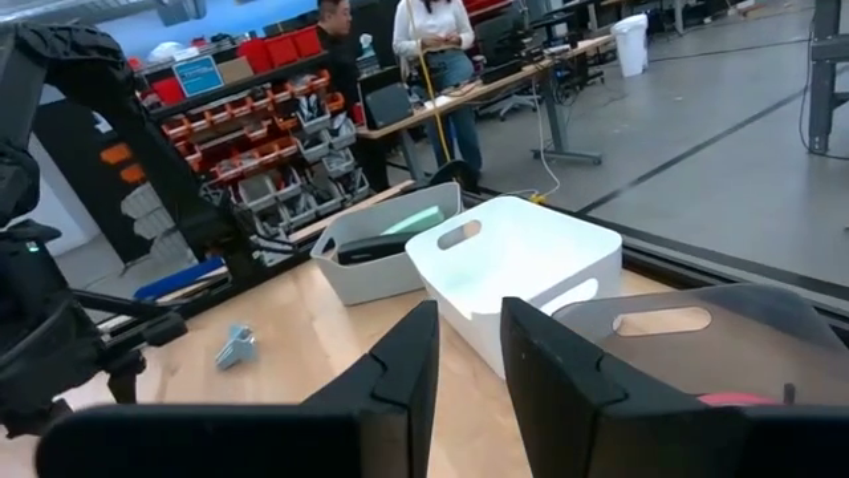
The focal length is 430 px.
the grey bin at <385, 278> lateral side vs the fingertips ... left
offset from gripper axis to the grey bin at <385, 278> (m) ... left by 0.06, down by 0.17
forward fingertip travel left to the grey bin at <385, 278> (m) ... 0.38
